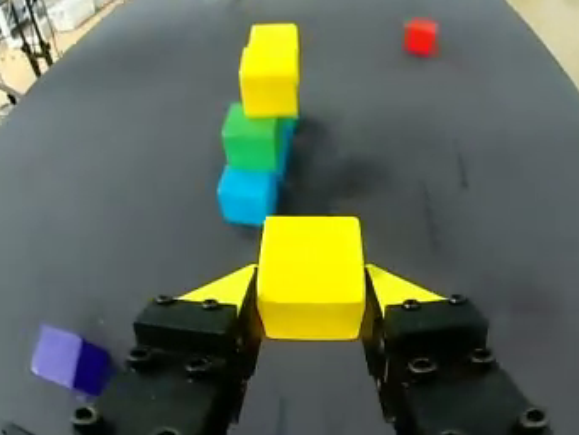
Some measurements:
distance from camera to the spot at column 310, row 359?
About 178 mm.

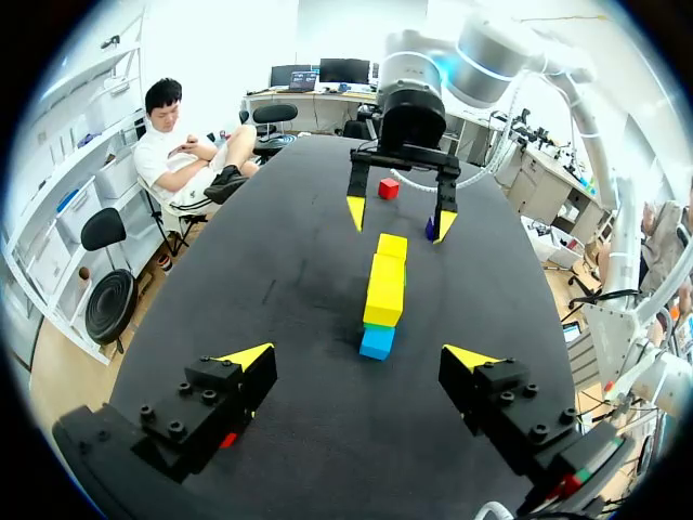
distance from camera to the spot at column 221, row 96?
About 1585 mm.

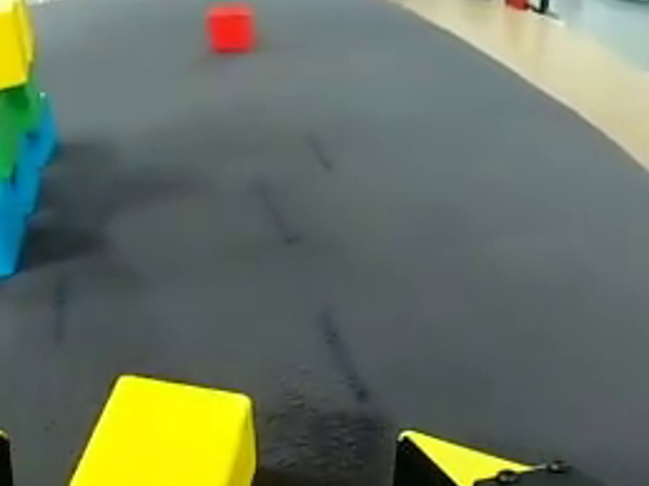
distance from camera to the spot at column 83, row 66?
About 353 mm.

